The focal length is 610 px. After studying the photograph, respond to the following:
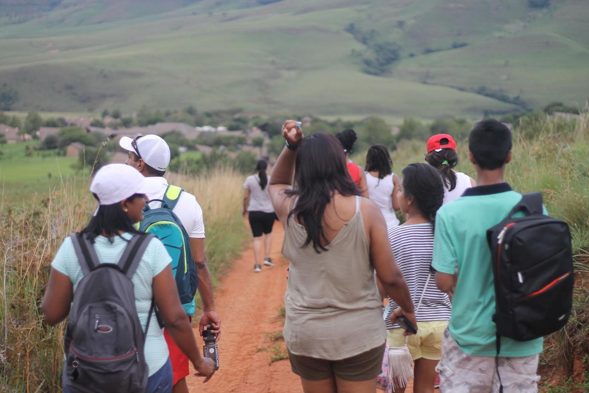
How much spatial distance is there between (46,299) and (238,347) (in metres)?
4.51

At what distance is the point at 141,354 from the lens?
281 cm

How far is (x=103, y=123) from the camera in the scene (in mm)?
46625

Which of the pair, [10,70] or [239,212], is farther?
[10,70]

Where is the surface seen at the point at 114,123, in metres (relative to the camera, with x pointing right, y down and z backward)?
(-14.08, -5.73, -47.62)

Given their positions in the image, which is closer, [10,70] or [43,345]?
[43,345]

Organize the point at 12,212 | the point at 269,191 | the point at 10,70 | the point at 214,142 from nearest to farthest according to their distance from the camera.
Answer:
the point at 269,191, the point at 12,212, the point at 10,70, the point at 214,142

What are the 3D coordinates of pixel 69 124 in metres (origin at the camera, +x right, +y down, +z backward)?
(-10.05, -3.23, -27.19)

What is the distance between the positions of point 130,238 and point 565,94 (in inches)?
2530

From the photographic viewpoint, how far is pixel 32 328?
455 cm

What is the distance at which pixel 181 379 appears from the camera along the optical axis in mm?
3846

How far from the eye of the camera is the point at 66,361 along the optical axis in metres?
2.82

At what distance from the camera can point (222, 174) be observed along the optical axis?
19.8 meters

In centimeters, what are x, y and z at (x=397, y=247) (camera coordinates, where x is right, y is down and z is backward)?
(65, 32, -380)

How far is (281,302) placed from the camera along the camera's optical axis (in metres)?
9.09

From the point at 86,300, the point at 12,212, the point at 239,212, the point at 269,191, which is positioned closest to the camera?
the point at 86,300

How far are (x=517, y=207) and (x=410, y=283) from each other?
1077 millimetres

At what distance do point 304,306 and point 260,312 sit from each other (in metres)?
5.75

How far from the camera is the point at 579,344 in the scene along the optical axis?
462 centimetres

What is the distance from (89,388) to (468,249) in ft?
6.21

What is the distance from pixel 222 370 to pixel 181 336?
3618mm

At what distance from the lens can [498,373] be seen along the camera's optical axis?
299cm

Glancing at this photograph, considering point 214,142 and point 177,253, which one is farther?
point 214,142
